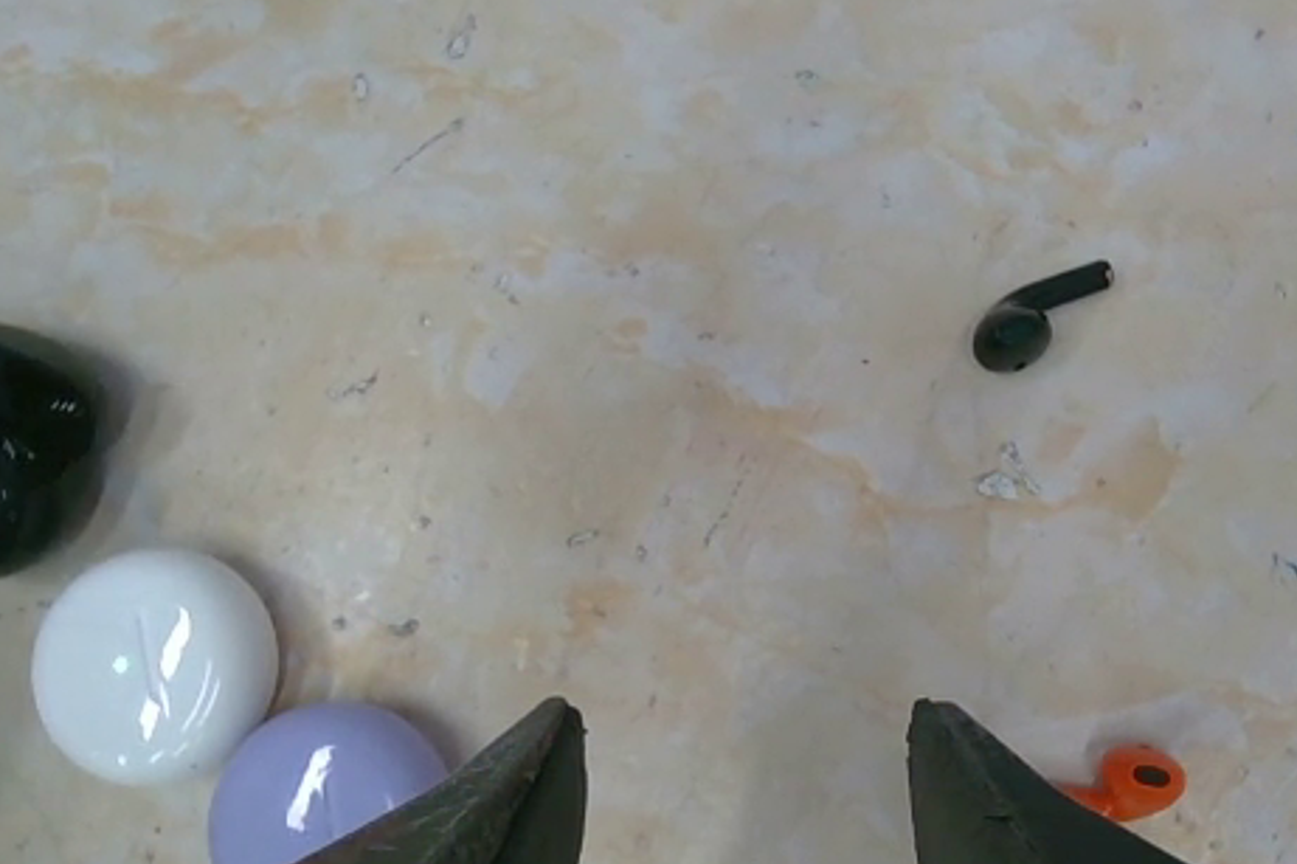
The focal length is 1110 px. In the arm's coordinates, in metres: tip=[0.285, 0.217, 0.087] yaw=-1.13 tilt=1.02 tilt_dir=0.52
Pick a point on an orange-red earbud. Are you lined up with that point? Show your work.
Orange-red earbud: pixel (1140, 780)
Where the gripper would land if it went straight down: (803, 726)
Offset right in the picture ~ 0.064 m
Offset up in the picture ~ -0.010 m
Picture right, in the arm's axes = (cos(yaw), sin(yaw)) = (cos(-1.13), sin(-1.13)) = (0.427, -0.904)
Picture up, in the arm's axes = (-sin(yaw), cos(yaw)) = (0.904, 0.427)
Move = offset right * picture right + offset up * picture up = 0.064 * (0.427, -0.904) + (-0.010) * (0.904, 0.427) = (0.018, -0.062) m
Target = tip + move = (0.285, 0.217) + (0.018, -0.062) = (0.303, 0.155) m
Length of the move = sqrt(0.018**2 + (-0.062)**2) = 0.065 m
Lined up (within 0.02 m)? 0.065 >= 0.02, so no
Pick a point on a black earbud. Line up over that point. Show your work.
Black earbud: pixel (1017, 330)
Where the gripper would land if it went straight down: (803, 726)
Offset right in the picture ~ 0.042 m
Offset up in the picture ~ 0.075 m
Picture right, in the arm's axes = (cos(yaw), sin(yaw)) = (cos(-1.13), sin(-1.13)) = (0.427, -0.904)
Picture up, in the arm's axes = (-sin(yaw), cos(yaw)) = (0.904, 0.427)
Move = offset right * picture right + offset up * picture up = 0.042 * (0.427, -0.904) + 0.075 * (0.904, 0.427) = (0.086, -0.006) m
Target = tip + move = (0.285, 0.217) + (0.086, -0.006) = (0.371, 0.211) m
Length of the move = sqrt(0.086**2 + (-0.006)**2) = 0.086 m
Lined up to begin with (within 0.02 m)? 0.086 >= 0.02, so no
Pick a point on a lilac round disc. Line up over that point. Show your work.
Lilac round disc: pixel (322, 766)
Where the gripper would land if it went straight down: (803, 726)
Offset right in the picture ~ -0.092 m
Offset up in the picture ~ -0.009 m
Picture right, in the arm's axes = (cos(yaw), sin(yaw)) = (cos(-1.13), sin(-1.13)) = (0.427, -0.904)
Picture up, in the arm's axes = (-sin(yaw), cos(yaw)) = (0.904, 0.427)
Move = offset right * picture right + offset up * picture up = -0.092 * (0.427, -0.904) + (-0.009) * (0.904, 0.427) = (-0.047, 0.079) m
Target = tip + move = (0.285, 0.217) + (-0.047, 0.079) = (0.238, 0.296) m
Length of the move = sqrt((-0.047)**2 + 0.079**2) = 0.092 m
Lined up to begin with (within 0.02 m)? 0.092 >= 0.02, so no
